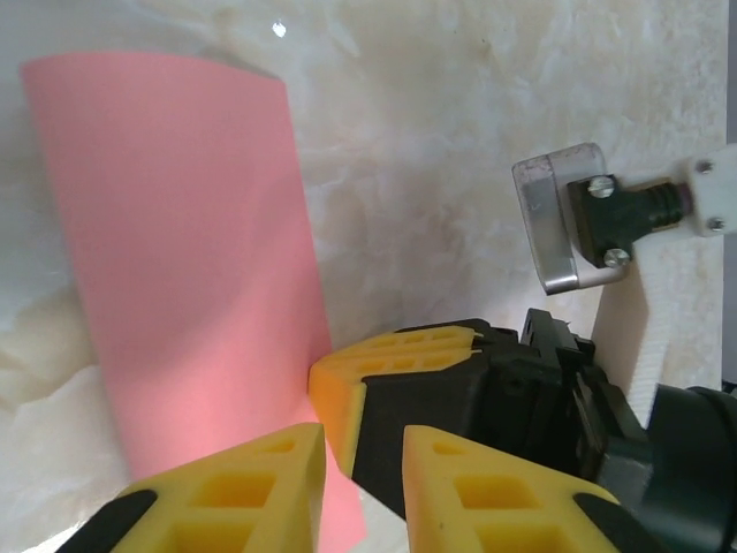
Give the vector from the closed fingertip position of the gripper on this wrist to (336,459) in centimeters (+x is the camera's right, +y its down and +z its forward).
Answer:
(-0.9, 2.4, 5.4)

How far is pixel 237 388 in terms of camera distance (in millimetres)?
159

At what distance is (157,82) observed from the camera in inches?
5.29

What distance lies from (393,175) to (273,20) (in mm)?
74

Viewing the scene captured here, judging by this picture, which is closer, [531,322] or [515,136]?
[531,322]

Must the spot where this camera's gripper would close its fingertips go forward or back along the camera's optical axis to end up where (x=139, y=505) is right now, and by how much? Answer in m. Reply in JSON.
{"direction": "back", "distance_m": 0.033}

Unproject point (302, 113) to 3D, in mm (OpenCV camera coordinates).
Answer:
(-22, -61, 166)

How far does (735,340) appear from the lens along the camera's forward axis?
1.857ft

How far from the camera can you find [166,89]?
0.136 m

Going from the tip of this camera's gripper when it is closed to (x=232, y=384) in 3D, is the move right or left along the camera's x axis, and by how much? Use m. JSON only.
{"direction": "left", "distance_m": 0.046}

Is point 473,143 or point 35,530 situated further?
point 473,143

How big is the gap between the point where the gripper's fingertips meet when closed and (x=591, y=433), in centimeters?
5.8

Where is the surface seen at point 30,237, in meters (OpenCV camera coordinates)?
(-0.088, -0.011, 0.120)

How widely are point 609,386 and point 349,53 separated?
5.83 inches

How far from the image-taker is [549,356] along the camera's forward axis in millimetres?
137

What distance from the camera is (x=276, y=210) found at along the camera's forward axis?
6.39 inches

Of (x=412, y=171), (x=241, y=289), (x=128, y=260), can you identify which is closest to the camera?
(x=128, y=260)

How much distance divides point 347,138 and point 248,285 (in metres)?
0.070

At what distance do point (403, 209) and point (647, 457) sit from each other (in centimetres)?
13.1

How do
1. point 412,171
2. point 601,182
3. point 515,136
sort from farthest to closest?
point 515,136
point 412,171
point 601,182

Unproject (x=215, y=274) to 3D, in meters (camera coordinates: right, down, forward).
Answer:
(-0.048, -0.002, 0.150)

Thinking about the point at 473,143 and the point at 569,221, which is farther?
the point at 473,143

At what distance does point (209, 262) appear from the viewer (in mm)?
148

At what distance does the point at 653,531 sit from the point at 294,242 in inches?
5.42

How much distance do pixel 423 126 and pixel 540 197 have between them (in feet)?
0.315

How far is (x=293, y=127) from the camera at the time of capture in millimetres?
164

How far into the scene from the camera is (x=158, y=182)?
0.136m
